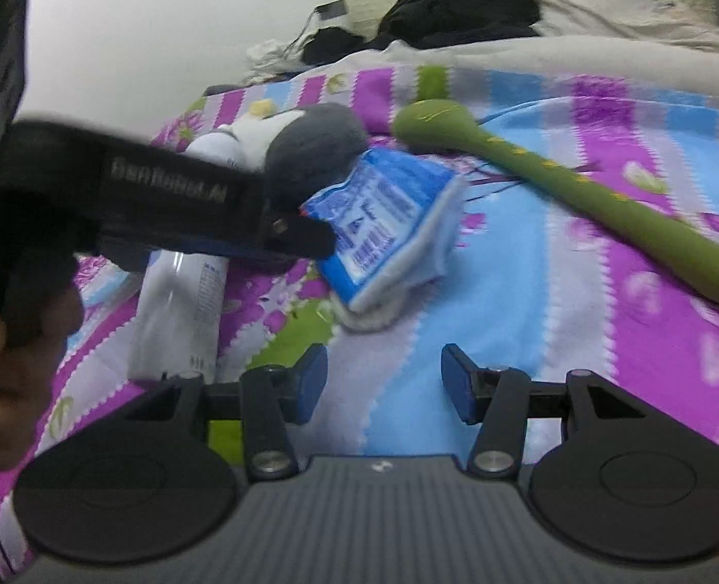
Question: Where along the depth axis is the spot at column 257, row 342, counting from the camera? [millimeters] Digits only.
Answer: 262

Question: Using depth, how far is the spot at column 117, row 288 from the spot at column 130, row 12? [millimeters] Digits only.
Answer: 1335

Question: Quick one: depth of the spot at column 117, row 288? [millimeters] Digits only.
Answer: 374

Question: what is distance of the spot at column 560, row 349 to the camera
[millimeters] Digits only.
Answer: 180

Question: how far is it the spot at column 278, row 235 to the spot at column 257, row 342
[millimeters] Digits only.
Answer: 130

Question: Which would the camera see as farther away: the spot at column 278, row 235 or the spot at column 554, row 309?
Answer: spot at column 554, row 309

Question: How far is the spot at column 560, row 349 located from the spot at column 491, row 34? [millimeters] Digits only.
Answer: 756

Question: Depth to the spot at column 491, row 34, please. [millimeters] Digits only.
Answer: 637

